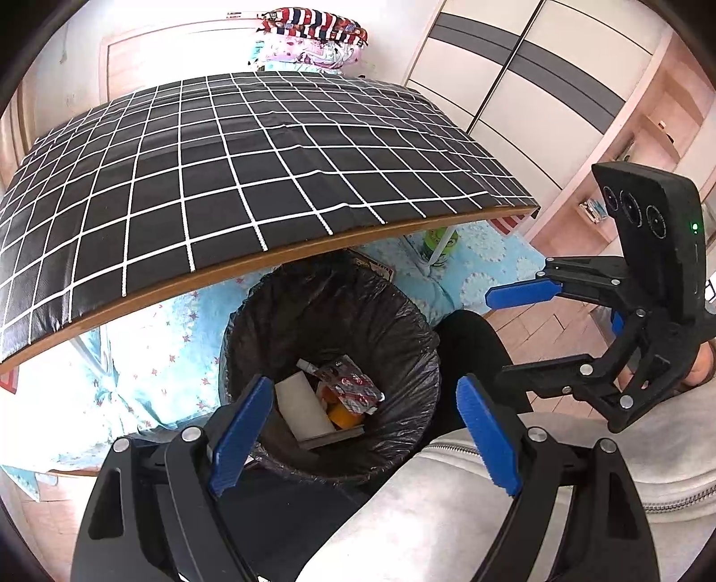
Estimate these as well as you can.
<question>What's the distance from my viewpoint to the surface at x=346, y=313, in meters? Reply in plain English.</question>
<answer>From the viewpoint of this photo, the surface at x=346, y=313 is 0.350 meters away.</answer>
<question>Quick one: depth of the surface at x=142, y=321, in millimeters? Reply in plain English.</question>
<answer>From the viewpoint of this photo, the surface at x=142, y=321 is 338 millimeters away.</answer>
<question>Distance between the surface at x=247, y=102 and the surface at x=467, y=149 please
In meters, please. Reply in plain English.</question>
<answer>The straight-line distance between the surface at x=247, y=102 and the surface at x=467, y=149 is 0.360 meters.</answer>
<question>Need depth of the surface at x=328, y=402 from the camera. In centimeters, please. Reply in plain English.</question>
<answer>In camera coordinates, the surface at x=328, y=402 has a depth of 38.4 centimeters.</answer>
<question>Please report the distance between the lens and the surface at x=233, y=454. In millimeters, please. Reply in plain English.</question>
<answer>The surface at x=233, y=454 has a depth from the camera of 71 millimeters.</answer>
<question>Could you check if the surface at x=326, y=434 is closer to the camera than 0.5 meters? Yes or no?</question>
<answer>Yes</answer>
